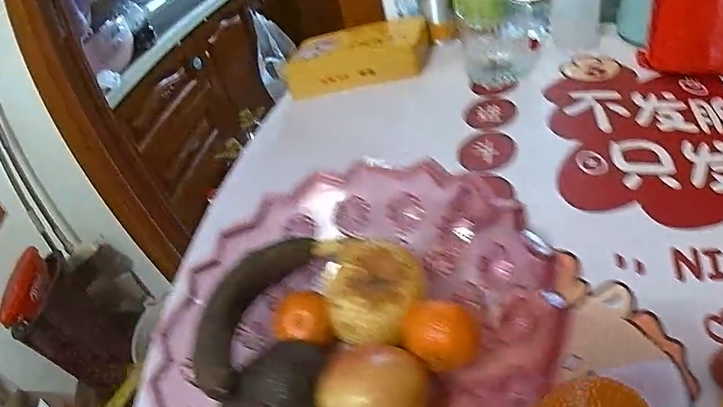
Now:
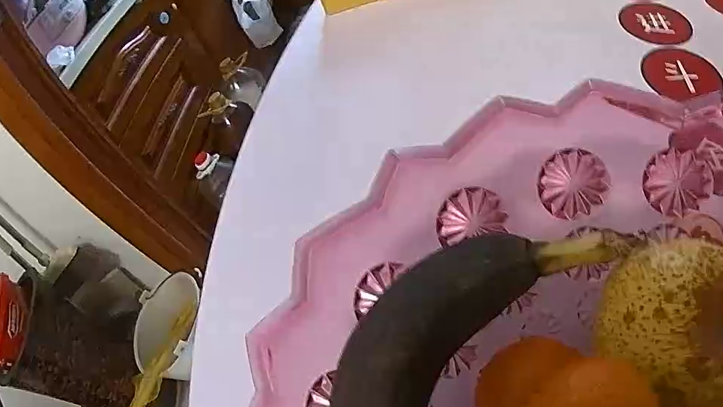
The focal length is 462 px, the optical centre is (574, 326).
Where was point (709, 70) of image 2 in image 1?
[510, 144]
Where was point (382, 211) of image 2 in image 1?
[257, 223]
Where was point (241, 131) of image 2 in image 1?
hidden
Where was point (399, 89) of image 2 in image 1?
[314, 160]
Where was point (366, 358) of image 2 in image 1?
[226, 280]
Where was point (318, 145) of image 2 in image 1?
[262, 191]
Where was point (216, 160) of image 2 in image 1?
hidden
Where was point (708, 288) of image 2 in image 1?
[365, 258]
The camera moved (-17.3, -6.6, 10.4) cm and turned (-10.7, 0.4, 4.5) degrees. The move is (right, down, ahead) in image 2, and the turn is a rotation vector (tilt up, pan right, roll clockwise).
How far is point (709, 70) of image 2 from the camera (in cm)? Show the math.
Match in image 1: (510, 144)
Lens distortion: too large to triangulate
Depth: about 27.1 cm
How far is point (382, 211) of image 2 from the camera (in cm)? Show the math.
Match in image 1: (257, 223)
Lens distortion: too large to triangulate
Depth: about 15.4 cm
